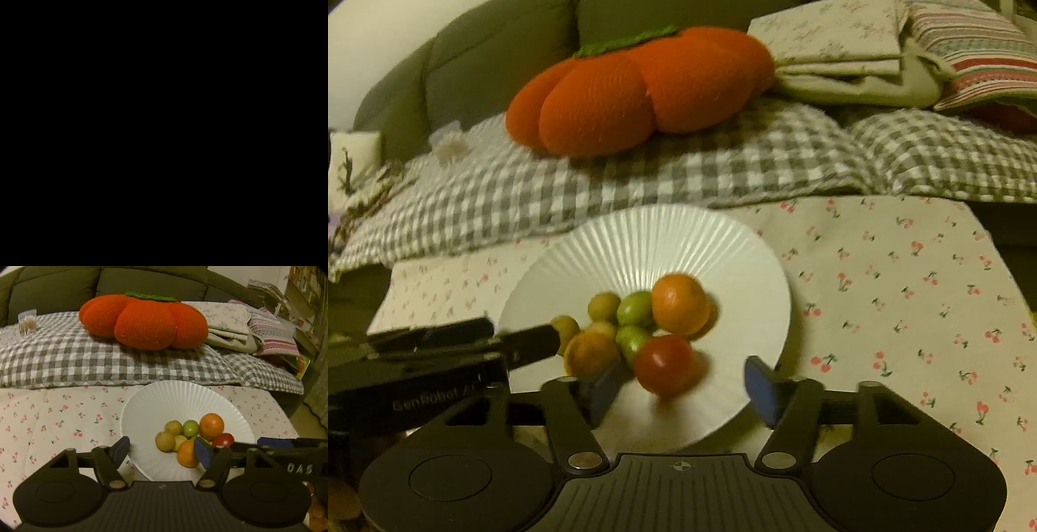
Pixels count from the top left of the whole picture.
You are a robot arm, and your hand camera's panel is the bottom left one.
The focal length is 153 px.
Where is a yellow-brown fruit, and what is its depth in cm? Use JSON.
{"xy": [165, 441], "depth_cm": 19.8}
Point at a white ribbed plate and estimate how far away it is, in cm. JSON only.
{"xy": [180, 399], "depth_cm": 28.4}
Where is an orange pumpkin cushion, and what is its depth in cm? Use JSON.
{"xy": [143, 320], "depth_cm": 26.8}
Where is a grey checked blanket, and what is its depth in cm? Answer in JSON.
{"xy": [81, 358], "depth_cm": 27.8}
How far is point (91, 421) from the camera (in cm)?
23.2
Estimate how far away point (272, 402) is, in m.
0.383
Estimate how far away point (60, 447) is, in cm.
18.5
